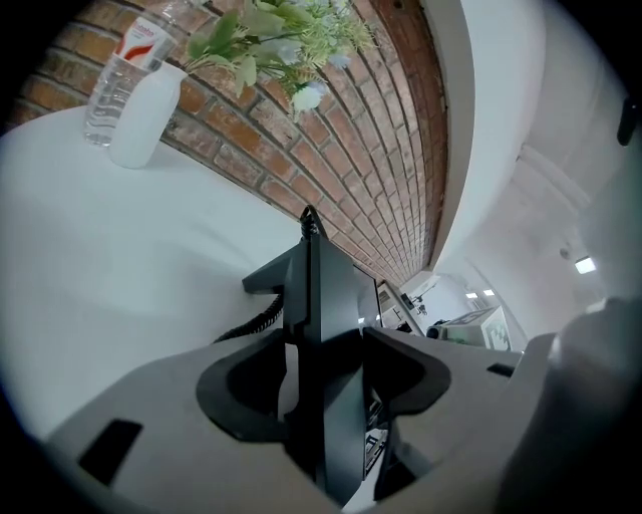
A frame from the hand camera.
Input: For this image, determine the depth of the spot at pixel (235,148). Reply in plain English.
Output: Roughly 253 millimeters from the viewpoint.
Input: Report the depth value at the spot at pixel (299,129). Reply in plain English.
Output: The spot at pixel (299,129) sits about 280 millimeters away.
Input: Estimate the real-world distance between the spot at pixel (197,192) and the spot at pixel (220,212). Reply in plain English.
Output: Close to 51 millimeters.
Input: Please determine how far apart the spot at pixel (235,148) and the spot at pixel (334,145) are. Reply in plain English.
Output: I get 241 millimeters.
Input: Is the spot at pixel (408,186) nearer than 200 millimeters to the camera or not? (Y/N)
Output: N
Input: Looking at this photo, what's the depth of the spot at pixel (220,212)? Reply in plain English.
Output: The depth is 213 millimeters.
